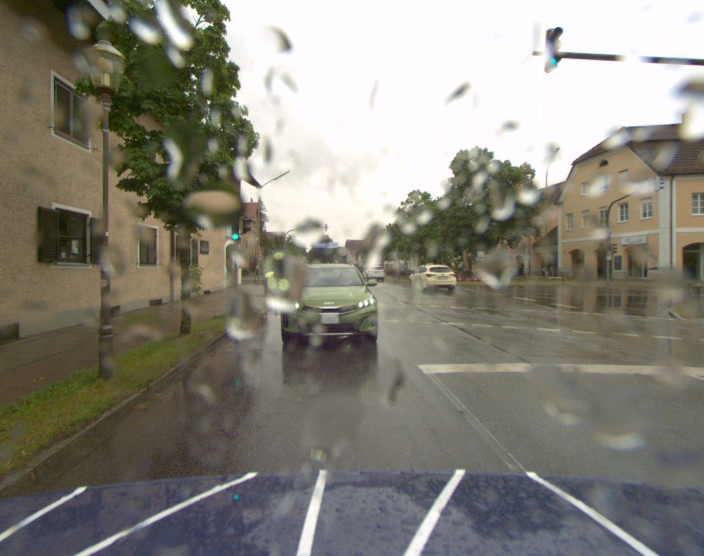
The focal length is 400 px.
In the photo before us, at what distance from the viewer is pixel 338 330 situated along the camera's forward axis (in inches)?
271

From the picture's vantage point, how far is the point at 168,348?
7303 mm

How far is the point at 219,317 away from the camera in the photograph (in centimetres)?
1187

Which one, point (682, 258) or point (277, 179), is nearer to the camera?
point (277, 179)

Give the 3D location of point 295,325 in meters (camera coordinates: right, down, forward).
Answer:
(-1.00, 0.82, 6.95)

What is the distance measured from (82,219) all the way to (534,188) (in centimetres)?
3935

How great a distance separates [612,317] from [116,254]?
38889 mm

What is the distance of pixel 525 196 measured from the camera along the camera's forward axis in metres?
37.7

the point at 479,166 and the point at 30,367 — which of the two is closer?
the point at 30,367

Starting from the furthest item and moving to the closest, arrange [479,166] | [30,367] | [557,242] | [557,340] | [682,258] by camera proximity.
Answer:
[557,242]
[479,166]
[682,258]
[557,340]
[30,367]

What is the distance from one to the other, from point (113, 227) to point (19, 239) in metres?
3.29

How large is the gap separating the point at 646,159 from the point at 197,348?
37776 mm

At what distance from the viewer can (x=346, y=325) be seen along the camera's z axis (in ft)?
23.2

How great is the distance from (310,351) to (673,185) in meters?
35.1

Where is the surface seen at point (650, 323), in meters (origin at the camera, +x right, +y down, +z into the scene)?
(8.40, 1.27, 12.17)

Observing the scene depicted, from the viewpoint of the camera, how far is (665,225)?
31754mm

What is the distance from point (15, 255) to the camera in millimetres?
7348

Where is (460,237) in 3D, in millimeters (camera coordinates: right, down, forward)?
(10579, -4071, 40979)

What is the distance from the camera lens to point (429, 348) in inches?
311

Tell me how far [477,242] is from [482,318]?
98.2ft

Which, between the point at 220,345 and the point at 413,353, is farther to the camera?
the point at 220,345

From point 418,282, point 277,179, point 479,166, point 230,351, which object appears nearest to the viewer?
point 230,351

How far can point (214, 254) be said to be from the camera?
63.6ft
